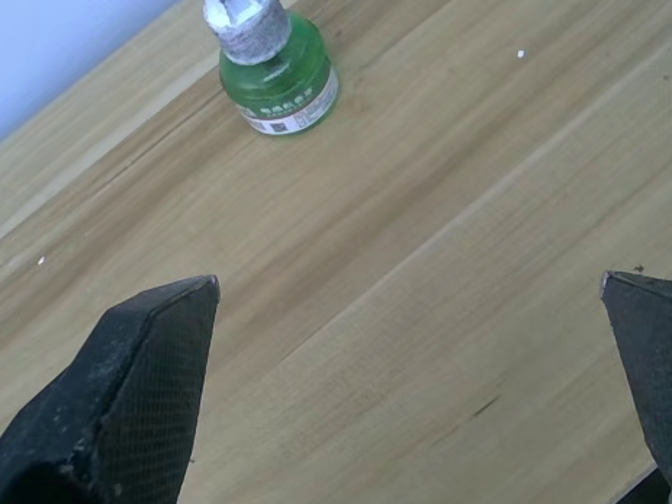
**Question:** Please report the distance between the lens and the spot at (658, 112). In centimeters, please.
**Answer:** 20.5

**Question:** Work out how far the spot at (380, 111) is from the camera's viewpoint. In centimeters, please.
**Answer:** 24.4

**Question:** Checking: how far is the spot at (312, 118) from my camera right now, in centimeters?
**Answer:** 24.9

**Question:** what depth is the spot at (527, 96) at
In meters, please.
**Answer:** 0.225

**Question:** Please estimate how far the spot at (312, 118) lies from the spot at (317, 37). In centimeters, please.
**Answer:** 3.3

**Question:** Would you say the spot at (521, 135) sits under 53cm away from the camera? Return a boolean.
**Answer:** true

